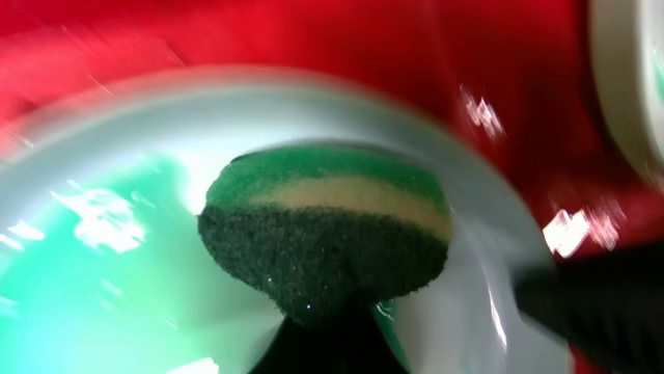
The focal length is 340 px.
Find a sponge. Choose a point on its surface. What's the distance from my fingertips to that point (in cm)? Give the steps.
Where the fingertips would meet: pixel (330, 307), depth ≈ 9.5 cm
Sponge: pixel (327, 244), depth ≈ 7.8 cm
Ahead = object depth − fingertip depth = 7.8 − 9.5 = -1.7 cm
Right of the fingertips ≈ -0.1 cm
Down from the fingertips ≈ -2.1 cm
Total distance = √(ahead² + right² + down²) = √((-1.7)² + (-0.1)² + (-2.1)²) = 2.7 cm
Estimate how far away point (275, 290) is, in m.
0.077
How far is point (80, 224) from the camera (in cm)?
8.3
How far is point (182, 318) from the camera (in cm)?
9.6
